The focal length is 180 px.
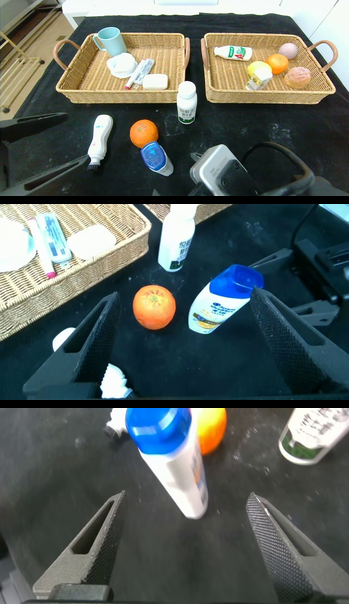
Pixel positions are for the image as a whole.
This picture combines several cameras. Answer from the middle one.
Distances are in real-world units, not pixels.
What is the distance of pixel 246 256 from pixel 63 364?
0.464m

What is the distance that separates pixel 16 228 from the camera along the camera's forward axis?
331 millimetres

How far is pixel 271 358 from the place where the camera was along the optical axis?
13.04 inches

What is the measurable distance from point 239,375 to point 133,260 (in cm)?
30.8

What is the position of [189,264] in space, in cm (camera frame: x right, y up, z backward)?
(4.3, 8.4, -40.6)

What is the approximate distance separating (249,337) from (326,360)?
0.297m

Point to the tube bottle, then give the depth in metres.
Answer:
(223, 301), 0.220 metres

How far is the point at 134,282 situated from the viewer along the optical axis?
1.187 ft

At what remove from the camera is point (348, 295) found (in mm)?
179

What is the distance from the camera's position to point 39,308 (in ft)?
0.932

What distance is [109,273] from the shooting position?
13.93 inches

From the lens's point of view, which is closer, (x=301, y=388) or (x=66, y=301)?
(x=301, y=388)

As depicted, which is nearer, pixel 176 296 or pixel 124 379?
pixel 124 379

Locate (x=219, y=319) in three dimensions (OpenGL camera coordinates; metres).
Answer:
(0.072, -0.028, -0.262)

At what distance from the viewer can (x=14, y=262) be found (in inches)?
12.64

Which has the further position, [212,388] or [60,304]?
[60,304]

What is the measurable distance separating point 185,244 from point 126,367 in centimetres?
23.6

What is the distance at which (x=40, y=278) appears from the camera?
323mm
